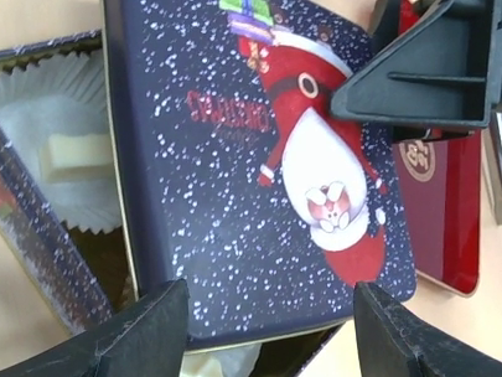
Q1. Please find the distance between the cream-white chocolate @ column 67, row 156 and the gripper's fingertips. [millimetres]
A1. 107 millimetres

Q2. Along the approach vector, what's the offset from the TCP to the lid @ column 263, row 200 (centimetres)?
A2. 6 centimetres

